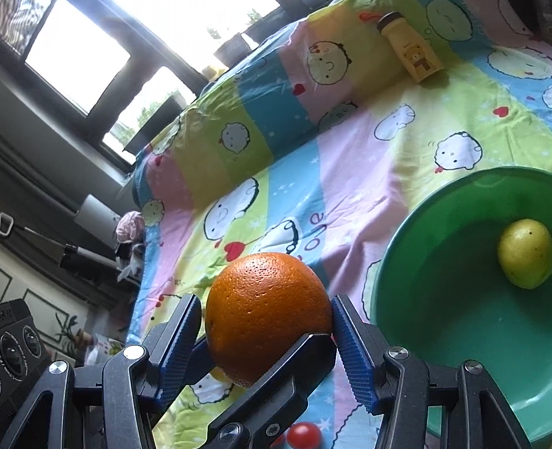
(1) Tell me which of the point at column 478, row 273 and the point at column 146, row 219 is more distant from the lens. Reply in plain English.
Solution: Farther: the point at column 146, row 219
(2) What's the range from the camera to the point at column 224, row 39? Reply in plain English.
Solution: Maybe 109.8 cm.
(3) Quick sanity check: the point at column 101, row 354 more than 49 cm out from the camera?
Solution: Yep
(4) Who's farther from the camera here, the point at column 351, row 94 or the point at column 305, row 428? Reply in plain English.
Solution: My answer is the point at column 351, row 94.
